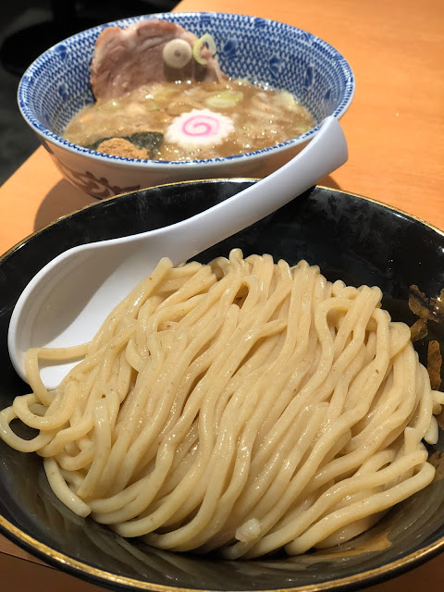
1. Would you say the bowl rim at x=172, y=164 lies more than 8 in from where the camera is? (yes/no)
yes
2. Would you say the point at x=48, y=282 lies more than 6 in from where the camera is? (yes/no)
yes
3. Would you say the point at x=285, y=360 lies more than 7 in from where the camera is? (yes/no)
yes
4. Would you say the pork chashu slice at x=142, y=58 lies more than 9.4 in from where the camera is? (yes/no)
yes
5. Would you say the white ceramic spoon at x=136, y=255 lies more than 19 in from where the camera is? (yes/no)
no
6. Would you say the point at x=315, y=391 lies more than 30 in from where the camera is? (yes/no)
no
